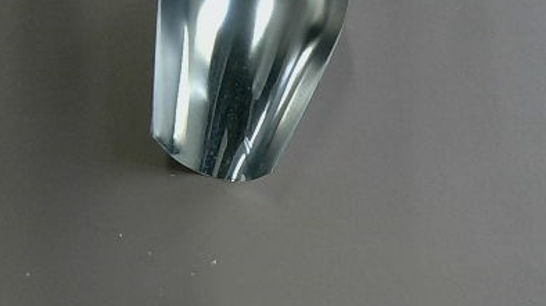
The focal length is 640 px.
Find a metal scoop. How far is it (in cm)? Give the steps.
Location: (252, 2)
Edge pixels: (159, 0), (345, 10)
Size in the image = √((345 − 159)² + (10 − 0)²) = 186 px
True size ≈ 9.6 cm
Depth = focal length × true size / size in the image = 640 × 9.6 / 186 = 33.0 cm
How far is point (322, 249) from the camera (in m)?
0.363
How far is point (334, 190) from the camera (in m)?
0.366
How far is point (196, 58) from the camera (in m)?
0.340
